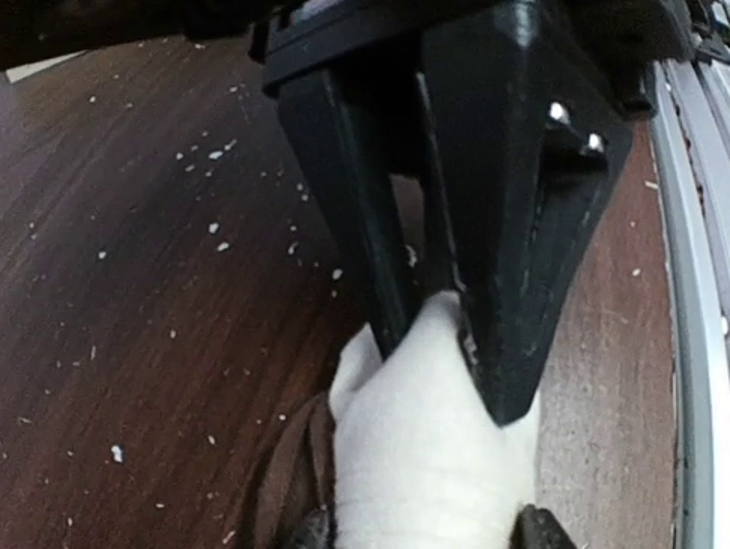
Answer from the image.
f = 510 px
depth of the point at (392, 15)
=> The estimated depth of the point at (392, 15) from the camera is 8.6 cm.
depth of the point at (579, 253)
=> The estimated depth of the point at (579, 253) from the camera is 10.7 cm.
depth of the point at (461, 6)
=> The estimated depth of the point at (461, 6) from the camera is 7.5 cm.
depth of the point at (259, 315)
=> The estimated depth of the point at (259, 315) from the camera is 15.1 cm.
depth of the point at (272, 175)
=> The estimated depth of the point at (272, 175) from the camera is 18.8 cm.
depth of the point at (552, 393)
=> The estimated depth of the point at (552, 393) from the camera is 13.7 cm.
